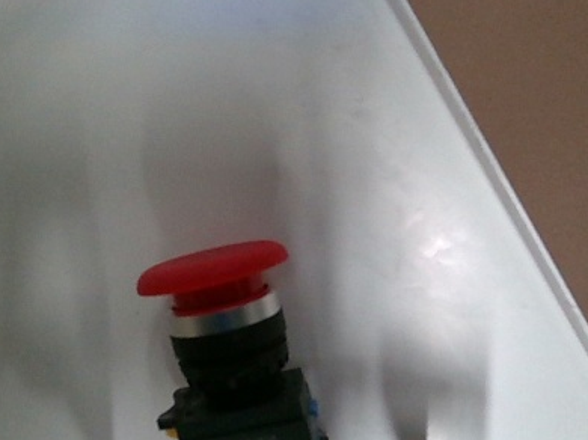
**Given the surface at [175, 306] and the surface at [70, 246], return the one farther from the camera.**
The surface at [70, 246], it's more distant.

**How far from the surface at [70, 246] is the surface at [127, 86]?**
Roughly 5 centimeters in a straight line.

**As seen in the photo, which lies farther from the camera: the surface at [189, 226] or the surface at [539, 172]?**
The surface at [539, 172] is the more distant one.

